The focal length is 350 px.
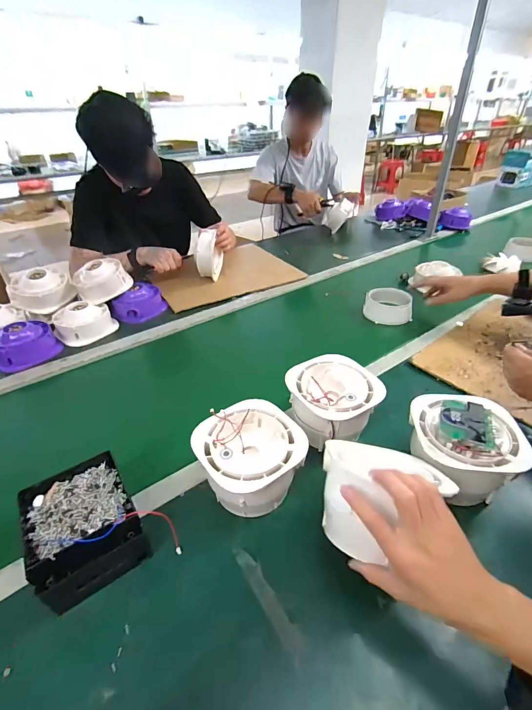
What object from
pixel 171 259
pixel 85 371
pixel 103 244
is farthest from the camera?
pixel 103 244

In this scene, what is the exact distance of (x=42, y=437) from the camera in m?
0.81

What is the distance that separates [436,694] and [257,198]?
1.60m

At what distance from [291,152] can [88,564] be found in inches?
71.04

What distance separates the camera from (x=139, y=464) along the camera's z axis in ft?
3.14

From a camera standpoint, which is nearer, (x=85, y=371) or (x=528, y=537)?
(x=528, y=537)

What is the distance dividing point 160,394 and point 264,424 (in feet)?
1.98

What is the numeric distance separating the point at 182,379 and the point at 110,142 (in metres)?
0.74

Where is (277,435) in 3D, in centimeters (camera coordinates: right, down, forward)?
(1.7, 11.5, 49.5)

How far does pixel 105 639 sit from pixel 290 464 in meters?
0.28

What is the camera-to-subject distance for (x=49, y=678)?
366mm

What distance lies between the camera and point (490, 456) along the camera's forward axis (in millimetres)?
458

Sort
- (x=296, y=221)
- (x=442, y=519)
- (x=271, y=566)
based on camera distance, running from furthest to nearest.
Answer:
(x=296, y=221), (x=271, y=566), (x=442, y=519)

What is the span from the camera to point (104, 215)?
1.23 metres

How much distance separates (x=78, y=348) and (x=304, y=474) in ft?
2.08

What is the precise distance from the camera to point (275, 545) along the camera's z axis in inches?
20.24

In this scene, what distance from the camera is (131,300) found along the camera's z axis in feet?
3.04

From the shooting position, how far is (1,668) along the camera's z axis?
1.201 feet

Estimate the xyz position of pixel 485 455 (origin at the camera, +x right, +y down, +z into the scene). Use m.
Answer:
(0.291, 0.134, 0.462)

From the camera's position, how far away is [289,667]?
0.36 meters

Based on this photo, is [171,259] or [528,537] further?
[171,259]

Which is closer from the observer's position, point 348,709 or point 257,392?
point 348,709

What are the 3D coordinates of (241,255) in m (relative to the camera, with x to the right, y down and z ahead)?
(-0.088, -0.365, 1.273)
